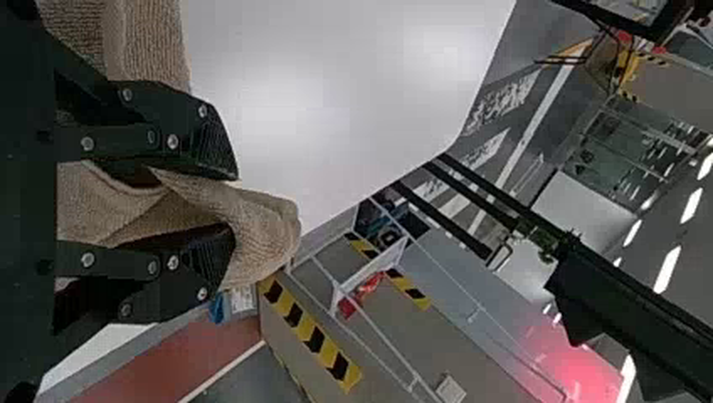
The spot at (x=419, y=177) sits 3.0m from the camera.
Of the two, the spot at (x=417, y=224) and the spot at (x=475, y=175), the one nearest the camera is the spot at (x=475, y=175).
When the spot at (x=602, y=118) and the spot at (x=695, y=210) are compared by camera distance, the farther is the spot at (x=602, y=118).
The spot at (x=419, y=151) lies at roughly 0.6m from the camera.
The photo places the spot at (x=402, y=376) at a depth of 1.9m.
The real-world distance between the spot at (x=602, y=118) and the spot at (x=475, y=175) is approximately 6.0m.
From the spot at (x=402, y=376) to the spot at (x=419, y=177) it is 1.6m.
